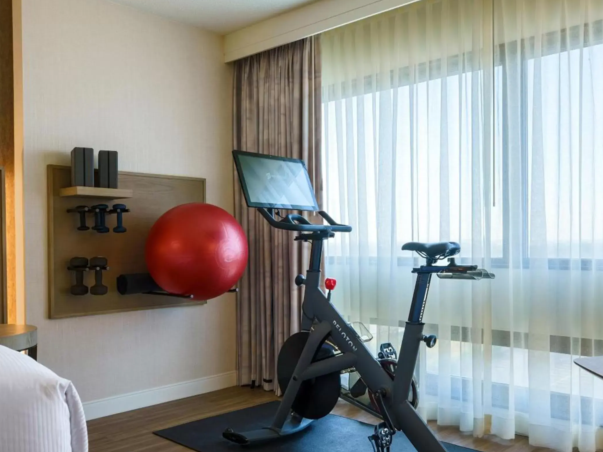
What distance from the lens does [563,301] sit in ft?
9.68

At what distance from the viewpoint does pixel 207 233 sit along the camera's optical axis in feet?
11.1

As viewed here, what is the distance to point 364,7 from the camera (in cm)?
368

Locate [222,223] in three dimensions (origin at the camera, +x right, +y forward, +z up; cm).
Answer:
(-46, 348, 1)

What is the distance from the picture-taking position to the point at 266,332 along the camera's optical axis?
4265 millimetres

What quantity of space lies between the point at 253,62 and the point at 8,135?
177cm

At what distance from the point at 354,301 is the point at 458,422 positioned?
1012mm

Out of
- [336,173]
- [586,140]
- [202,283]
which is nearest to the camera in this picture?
[586,140]

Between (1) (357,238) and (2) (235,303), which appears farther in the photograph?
(2) (235,303)

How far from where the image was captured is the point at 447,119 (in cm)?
340

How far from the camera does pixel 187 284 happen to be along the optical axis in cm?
340

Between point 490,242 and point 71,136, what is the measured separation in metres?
2.58

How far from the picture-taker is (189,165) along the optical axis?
4.30 metres

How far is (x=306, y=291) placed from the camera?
122 inches

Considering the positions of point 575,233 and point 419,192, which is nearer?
point 575,233

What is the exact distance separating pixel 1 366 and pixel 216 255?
204cm

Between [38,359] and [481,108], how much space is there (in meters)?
2.92

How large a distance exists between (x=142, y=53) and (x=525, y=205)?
2.69m

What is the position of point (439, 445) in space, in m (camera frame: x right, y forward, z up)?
(0.59, 2.48, -0.94)

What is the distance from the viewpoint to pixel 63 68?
3680 millimetres

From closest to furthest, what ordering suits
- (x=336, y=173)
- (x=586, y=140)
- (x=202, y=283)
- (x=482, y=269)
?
1. (x=482, y=269)
2. (x=586, y=140)
3. (x=202, y=283)
4. (x=336, y=173)

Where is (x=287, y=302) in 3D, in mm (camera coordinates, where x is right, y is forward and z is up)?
(-94, 4095, -536)

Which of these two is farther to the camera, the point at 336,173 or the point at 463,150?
the point at 336,173
